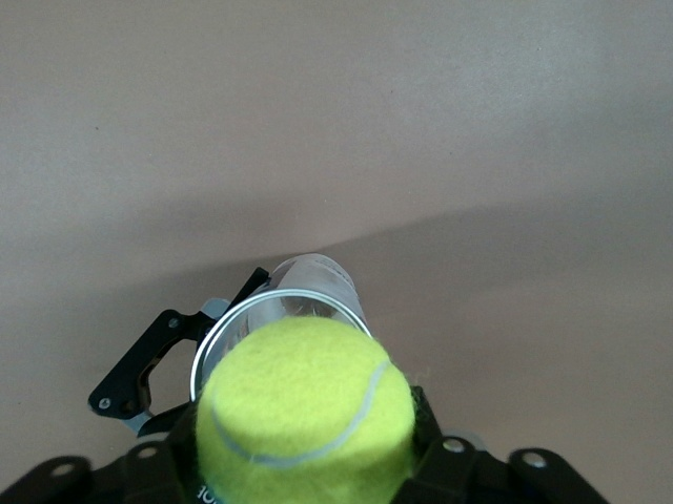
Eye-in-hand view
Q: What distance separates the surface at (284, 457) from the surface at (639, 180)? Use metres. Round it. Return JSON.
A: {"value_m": 0.39}
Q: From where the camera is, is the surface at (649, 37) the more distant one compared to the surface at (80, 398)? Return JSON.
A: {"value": false}
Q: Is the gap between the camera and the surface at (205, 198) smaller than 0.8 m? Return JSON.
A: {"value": true}
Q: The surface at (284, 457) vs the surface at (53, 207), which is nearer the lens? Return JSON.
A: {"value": "surface at (284, 457)"}
